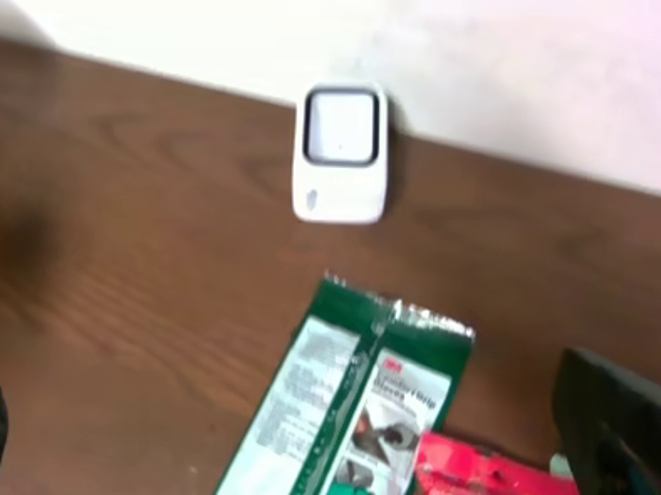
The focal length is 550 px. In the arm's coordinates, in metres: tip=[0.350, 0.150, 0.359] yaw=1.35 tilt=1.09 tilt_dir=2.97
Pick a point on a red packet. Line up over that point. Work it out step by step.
Red packet: at (468, 479)
Spot straight below the gripper: below the image
Gap right in the image ≈ 0.118 m
Gap up in the image ≈ 0.056 m
Image right, in the arm's axes = (cos(yaw), sin(yaw)) = (cos(1.35), sin(1.35)) = (0.219, 0.976)
Image up, in the arm's axes = (-sin(yaw), cos(yaw)) = (-0.976, 0.219)
Move = gap right * image right + gap up * image up = 0.118 * (0.219, 0.976) + 0.056 * (-0.976, 0.219) = (-0.029, 0.127) m
Goal = tip + move = (0.350, 0.150) + (-0.029, 0.127) = (0.321, 0.277) m
Distance to move = sqrt((-0.029)^2 + 0.127^2) = 0.130 m
Lined up before moving (within 0.02 m)? 0.130 >= 0.02, so no
